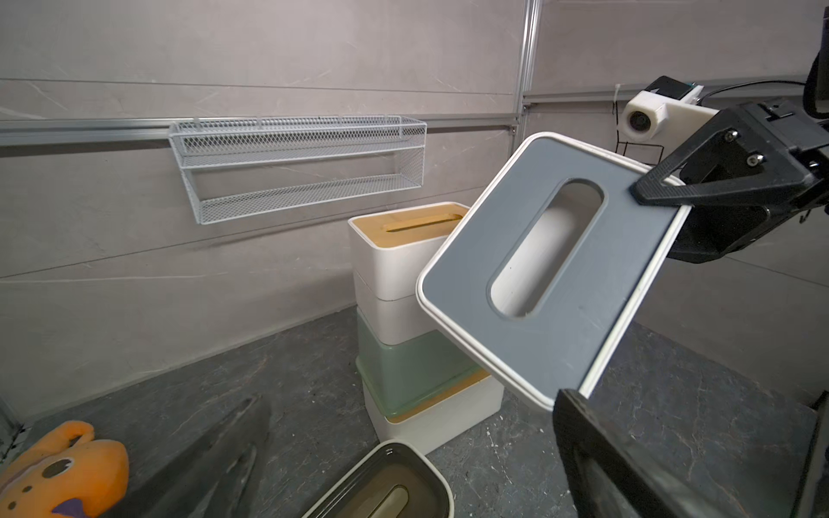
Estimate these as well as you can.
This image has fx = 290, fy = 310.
<question>Would moving the gripper rightward in the image take it from the grey lid at [539, 340] toward the brown lid at [393, 229]?</question>
<answer>no</answer>
<question>If the arm slides the brown lid at [393, 229] to the left in the image, does that move it toward or away from the grey lid at [539, 340]?</question>
<answer>away from</answer>
